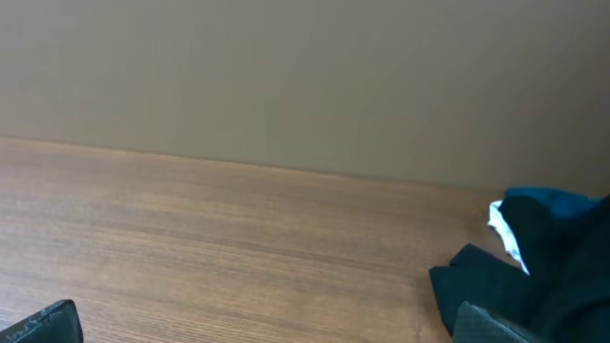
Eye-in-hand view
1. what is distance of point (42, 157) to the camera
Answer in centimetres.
61.1 centimetres
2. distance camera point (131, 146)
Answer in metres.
0.652 metres
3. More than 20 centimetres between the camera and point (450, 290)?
Yes
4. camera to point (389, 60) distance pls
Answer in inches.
21.3 inches
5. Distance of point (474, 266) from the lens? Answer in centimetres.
37.8 centimetres
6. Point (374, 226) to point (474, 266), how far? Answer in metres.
0.135 metres
